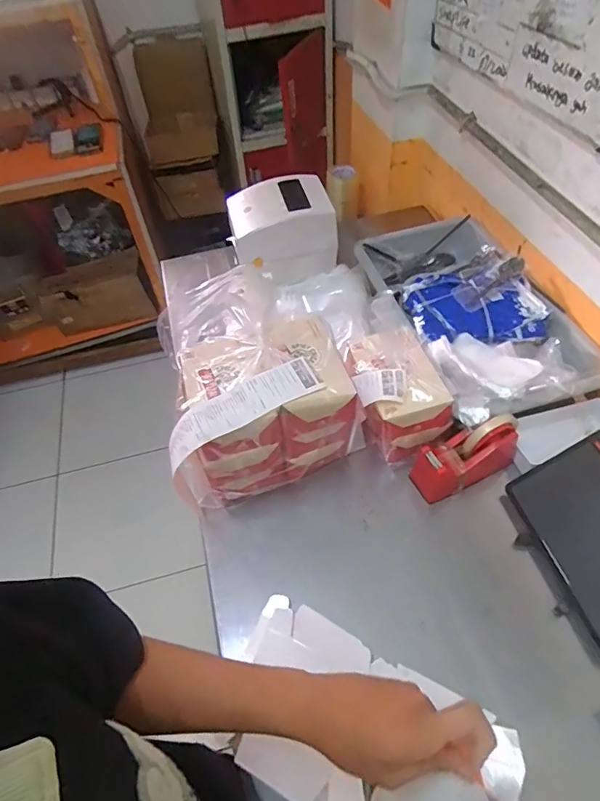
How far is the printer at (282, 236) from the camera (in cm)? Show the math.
Edge pixels: (230, 229), (337, 229)
Physical size ≈ 23.6 cm
Size in pixels = 337 − 230 = 107 px
Focal length ≈ 480 px
Distance = focal length × physical size ÷ size in pixels = 480 × 23.6 ÷ 107 = 105.9 cm
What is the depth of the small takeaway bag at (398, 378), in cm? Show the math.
Edge pixels: (370, 303), (444, 431)
Physical size ≈ 24.4 cm
Size in pixels = √((444 − 370)² + (431 − 303)²) = 148 px
Distance = focal length × physical size ÷ size in pixels = 480 × 24.4 ÷ 148 = 79.1 cm
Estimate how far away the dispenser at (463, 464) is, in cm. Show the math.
Edge pixels: (410, 481), (517, 434)
Physical size ≈ 18.1 cm
Size in pixels = √((517 − 410)² + (481 − 434)²) = 117 px
Distance = focal length × physical size ÷ size in pixels = 480 × 18.1 ÷ 117 = 74.3 cm
